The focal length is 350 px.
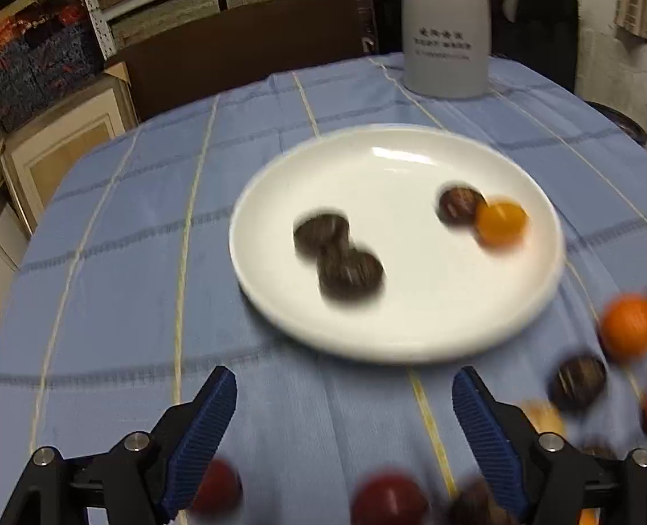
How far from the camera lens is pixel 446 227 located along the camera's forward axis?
272 millimetres

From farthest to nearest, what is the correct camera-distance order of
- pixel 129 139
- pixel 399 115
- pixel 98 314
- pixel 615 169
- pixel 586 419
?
pixel 129 139
pixel 399 115
pixel 615 169
pixel 98 314
pixel 586 419

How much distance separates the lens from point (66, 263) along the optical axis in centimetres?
33.8

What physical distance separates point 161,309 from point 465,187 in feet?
0.889

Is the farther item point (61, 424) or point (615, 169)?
point (615, 169)

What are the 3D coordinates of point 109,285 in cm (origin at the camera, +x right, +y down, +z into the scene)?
(-21.1, 2.0, 29.9)

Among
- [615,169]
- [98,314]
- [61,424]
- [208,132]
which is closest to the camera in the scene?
[61,424]

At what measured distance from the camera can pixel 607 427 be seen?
145mm

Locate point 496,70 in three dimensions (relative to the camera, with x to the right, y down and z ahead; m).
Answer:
(0.325, -0.378, 0.543)

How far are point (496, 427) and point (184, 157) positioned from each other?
487mm

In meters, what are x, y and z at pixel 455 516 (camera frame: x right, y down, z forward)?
(0.062, 0.121, 0.126)

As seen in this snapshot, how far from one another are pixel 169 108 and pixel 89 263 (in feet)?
3.151

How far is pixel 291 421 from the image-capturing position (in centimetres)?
19.3

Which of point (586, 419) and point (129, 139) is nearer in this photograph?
point (586, 419)

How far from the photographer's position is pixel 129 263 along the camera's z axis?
316mm

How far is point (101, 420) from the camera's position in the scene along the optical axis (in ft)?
0.670

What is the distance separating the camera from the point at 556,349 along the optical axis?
191 millimetres

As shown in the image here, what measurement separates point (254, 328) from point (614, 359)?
0.260 m

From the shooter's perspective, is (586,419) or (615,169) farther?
(615,169)

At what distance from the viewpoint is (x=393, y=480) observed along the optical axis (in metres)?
0.135

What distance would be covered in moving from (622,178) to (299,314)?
1.321 ft

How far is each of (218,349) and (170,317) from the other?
0.059 metres

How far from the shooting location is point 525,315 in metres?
0.176
